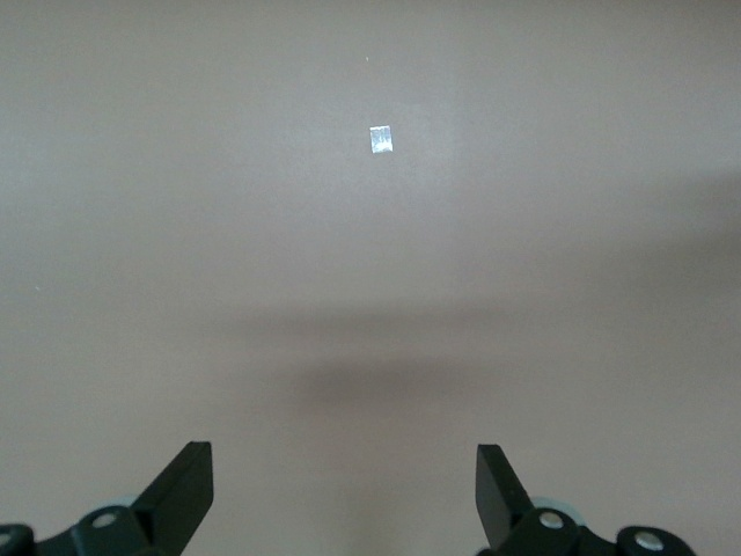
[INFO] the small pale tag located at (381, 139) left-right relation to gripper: Right.
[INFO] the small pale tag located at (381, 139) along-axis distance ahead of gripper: 38.2 cm.
